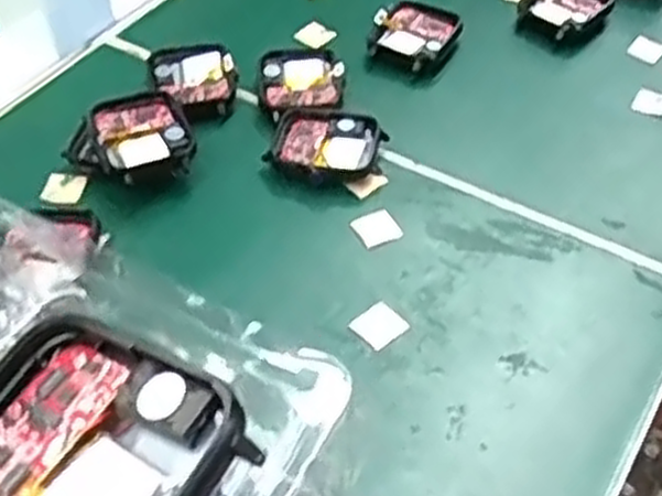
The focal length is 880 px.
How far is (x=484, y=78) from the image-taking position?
0.414 metres

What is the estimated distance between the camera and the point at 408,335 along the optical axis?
0.313m

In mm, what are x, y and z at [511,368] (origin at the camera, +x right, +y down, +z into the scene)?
(63, 42, 304)

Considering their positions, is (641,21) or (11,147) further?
(641,21)

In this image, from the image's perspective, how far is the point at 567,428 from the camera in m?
0.286

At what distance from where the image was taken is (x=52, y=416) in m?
0.137

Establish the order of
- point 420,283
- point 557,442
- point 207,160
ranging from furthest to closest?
1. point 207,160
2. point 420,283
3. point 557,442

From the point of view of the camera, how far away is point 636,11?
449 millimetres

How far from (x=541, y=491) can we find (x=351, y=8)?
271mm

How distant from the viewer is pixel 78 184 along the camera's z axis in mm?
367

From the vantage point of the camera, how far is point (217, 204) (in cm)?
36.0

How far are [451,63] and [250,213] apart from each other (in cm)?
13.0

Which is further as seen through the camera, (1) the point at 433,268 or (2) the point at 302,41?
(2) the point at 302,41

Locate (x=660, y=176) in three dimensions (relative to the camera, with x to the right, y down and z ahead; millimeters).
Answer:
(141, -30, 374)

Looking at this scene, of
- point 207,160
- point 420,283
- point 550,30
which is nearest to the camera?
point 420,283

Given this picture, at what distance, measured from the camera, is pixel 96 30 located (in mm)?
434

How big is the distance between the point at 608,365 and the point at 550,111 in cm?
14.3

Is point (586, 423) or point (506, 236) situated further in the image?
point (506, 236)

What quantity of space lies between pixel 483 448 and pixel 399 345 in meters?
0.048

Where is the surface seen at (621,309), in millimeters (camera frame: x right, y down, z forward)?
(106, 22, 318)

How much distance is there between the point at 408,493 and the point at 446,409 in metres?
0.033

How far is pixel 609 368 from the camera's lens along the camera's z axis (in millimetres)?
300

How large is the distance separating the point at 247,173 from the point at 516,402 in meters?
0.147
